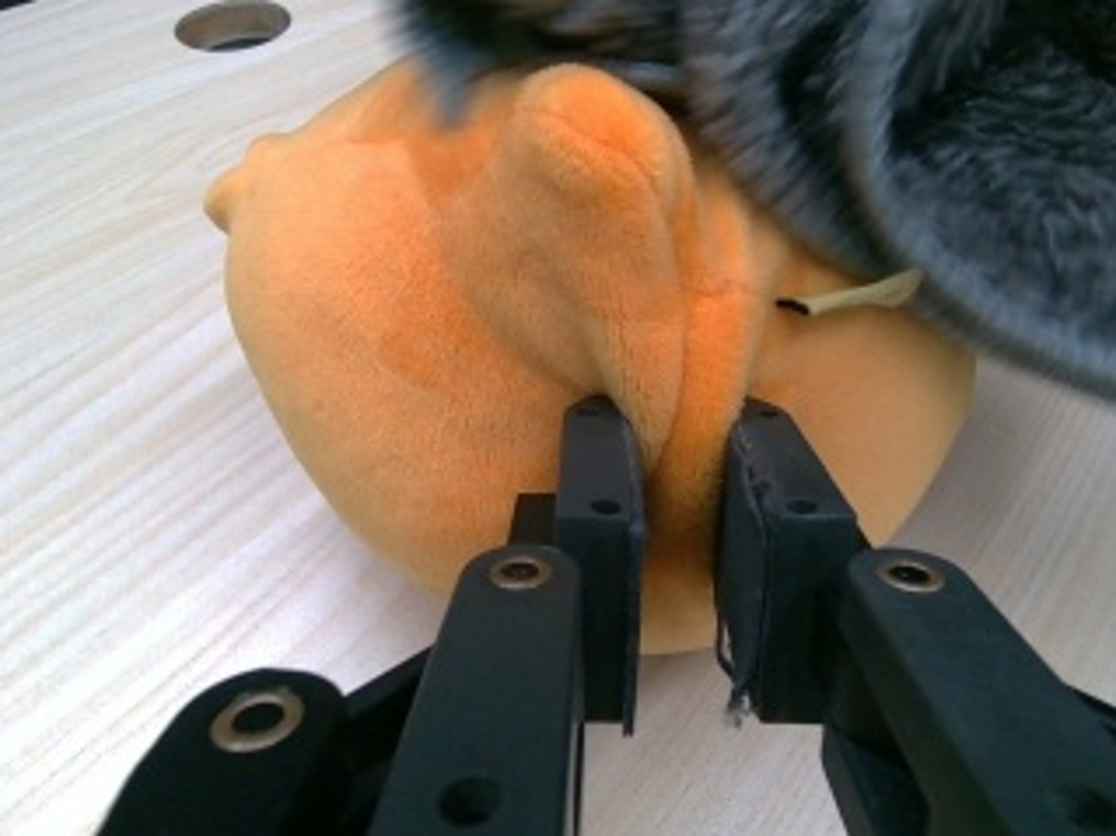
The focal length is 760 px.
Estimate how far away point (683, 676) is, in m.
0.166
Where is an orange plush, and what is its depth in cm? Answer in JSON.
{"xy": [505, 264], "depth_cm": 9.7}
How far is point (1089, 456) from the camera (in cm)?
20.8
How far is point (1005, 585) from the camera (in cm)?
18.3
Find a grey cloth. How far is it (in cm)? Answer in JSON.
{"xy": [977, 141], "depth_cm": 12.2}
